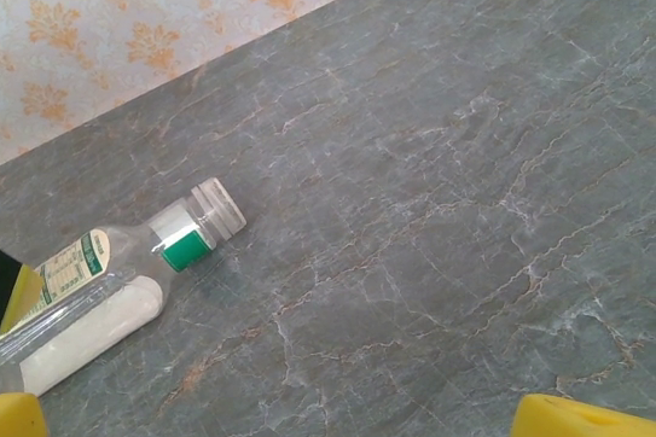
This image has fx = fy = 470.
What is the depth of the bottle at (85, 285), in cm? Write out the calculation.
True size ≈ 6.7 cm
Edge pixels: (62, 251), (121, 338)
Size in pixels = √((121 − 62)² + (338 − 251)²) = 105 px
Depth = focal length × true size ÷ size in pixels = 470 × 6.7 ÷ 105 = 30.0 cm
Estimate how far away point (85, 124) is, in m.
0.532
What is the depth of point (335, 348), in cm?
25.6
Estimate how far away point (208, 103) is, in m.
0.448
